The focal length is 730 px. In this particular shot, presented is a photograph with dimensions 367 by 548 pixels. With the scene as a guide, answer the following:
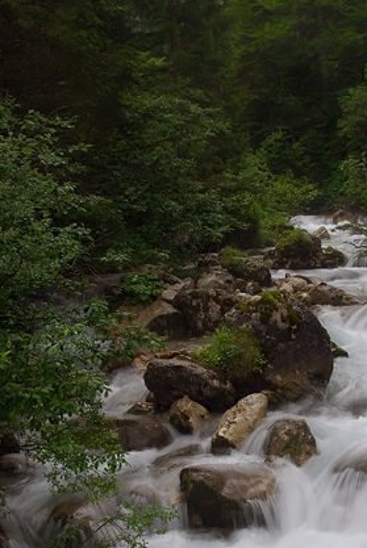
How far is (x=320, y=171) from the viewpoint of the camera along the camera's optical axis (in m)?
34.6

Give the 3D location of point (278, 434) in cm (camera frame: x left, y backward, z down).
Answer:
(-120, -902, 204)

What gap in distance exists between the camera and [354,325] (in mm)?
14001

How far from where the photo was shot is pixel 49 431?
217 inches

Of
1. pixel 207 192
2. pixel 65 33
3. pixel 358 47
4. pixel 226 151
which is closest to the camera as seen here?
pixel 65 33

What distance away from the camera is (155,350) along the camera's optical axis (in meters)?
12.7

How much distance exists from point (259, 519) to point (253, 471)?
600mm

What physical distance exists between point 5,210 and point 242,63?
3270 centimetres

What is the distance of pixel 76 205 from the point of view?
8.06 metres

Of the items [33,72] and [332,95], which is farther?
[332,95]

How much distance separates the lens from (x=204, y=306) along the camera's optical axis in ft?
45.9

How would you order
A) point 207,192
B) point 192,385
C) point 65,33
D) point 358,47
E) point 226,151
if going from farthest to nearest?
point 358,47
point 226,151
point 207,192
point 65,33
point 192,385

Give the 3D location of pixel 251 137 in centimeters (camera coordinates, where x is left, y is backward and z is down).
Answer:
(-343, -3612, -659)

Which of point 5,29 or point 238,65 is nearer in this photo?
point 5,29

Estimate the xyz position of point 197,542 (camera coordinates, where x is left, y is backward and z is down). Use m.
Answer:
(-0.16, -7.66, 2.90)

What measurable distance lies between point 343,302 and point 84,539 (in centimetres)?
910

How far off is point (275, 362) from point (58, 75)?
27.1ft

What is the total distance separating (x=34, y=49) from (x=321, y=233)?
1194cm

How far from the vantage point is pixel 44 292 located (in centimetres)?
738

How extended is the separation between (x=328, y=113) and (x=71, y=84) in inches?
882

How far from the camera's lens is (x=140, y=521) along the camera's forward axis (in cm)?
579

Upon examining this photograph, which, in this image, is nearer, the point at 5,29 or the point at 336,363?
the point at 336,363

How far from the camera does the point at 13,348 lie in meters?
5.28
